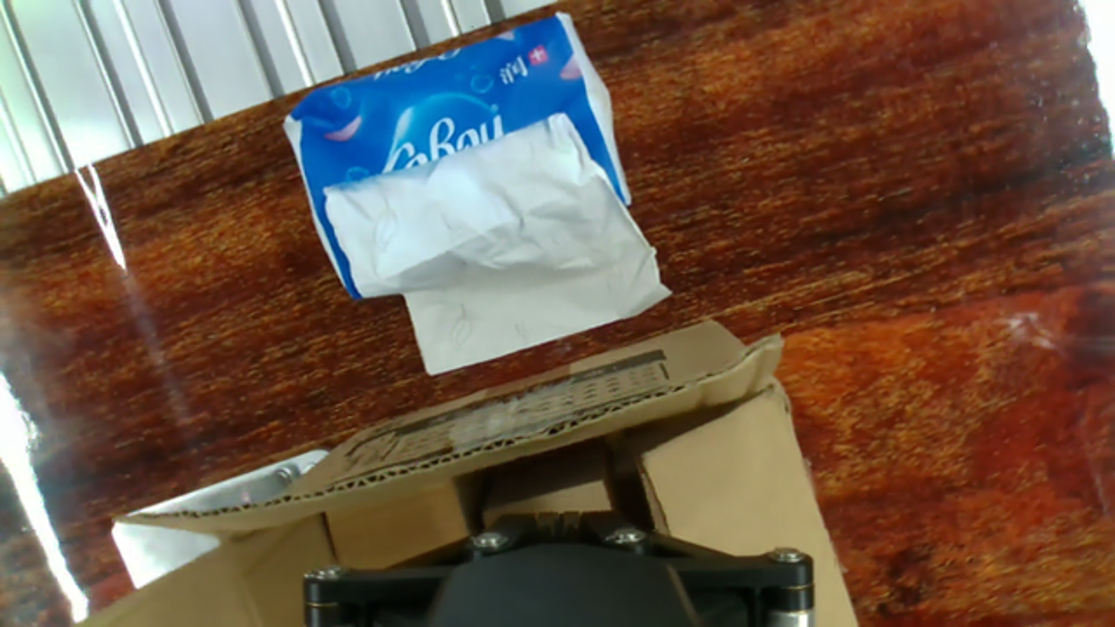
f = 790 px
**Question:** Before I do anything, I need to know how wide the blue-and-white tissue packet is.
**Answer:** That'd be about 14.5 cm.

**Question:** What is the Euclidean distance between the blue-and-white tissue packet located at (459, 155) and the box located at (702, 450)?
**Answer:** They're about 17.9 cm apart.

**Question:** Out of the box located at (702, 450) and the blue-and-white tissue packet, which is closer in?
**Answer:** The box is the nearer one.

